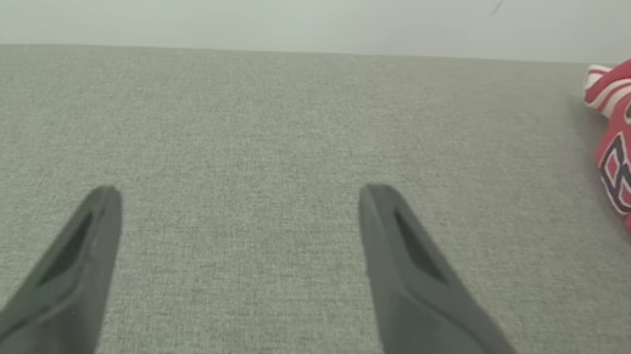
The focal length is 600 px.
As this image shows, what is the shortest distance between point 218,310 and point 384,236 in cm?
15.7

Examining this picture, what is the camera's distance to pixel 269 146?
0.343 metres

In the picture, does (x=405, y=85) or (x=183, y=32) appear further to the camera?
(x=183, y=32)

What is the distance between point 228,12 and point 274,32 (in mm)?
56

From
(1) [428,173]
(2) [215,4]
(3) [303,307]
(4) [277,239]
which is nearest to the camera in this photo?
(3) [303,307]

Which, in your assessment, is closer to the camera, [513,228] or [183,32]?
[513,228]

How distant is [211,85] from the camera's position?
41.2 cm

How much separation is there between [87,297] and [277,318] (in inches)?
6.49

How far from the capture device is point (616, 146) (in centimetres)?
33.1

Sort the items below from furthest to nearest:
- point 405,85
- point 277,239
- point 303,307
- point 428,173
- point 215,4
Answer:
1. point 215,4
2. point 405,85
3. point 428,173
4. point 277,239
5. point 303,307

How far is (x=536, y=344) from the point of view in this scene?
0.821ft

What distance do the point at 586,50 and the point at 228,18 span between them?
0.407 meters

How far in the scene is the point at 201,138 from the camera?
1.129 feet

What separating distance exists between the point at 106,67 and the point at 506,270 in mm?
310

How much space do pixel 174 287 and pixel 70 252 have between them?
0.165m

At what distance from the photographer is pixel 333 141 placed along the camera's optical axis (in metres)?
0.354

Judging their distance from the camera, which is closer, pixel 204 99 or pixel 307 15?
pixel 204 99

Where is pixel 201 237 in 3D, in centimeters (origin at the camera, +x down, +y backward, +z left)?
(2.9, -27.3, 5.4)

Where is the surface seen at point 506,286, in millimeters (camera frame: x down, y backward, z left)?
(48, -271, -82)

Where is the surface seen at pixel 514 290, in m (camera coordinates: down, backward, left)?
(0.050, -0.271, -0.086)

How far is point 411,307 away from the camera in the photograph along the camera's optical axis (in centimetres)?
8.7

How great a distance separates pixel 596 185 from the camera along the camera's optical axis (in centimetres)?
34.4

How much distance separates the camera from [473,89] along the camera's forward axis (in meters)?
0.447
